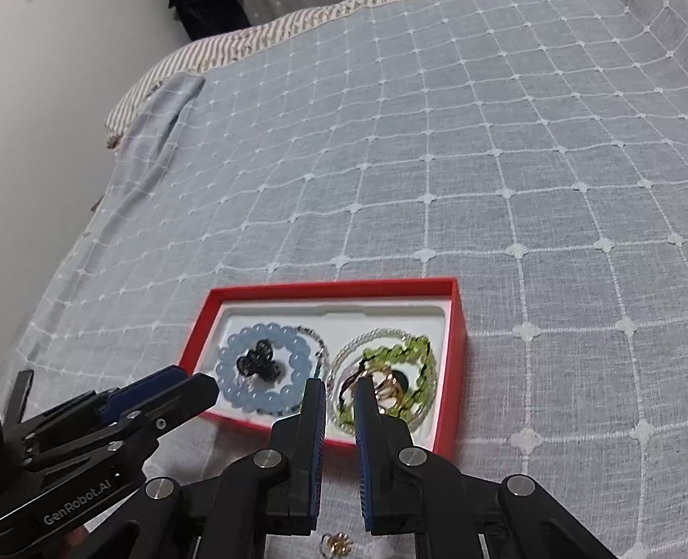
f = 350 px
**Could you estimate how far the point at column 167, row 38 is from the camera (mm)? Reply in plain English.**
About 1819 mm.

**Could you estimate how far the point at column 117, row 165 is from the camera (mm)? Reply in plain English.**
About 800 mm.

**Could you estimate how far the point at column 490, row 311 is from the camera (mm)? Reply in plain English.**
About 224 mm.

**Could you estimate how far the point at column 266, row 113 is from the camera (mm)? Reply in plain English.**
About 667 mm.

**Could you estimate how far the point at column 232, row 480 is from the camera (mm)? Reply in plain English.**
About 62 mm.

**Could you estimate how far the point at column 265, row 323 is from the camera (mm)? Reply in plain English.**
About 237 mm.

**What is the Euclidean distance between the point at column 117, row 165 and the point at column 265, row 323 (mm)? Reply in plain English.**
Around 882 mm, point to point.

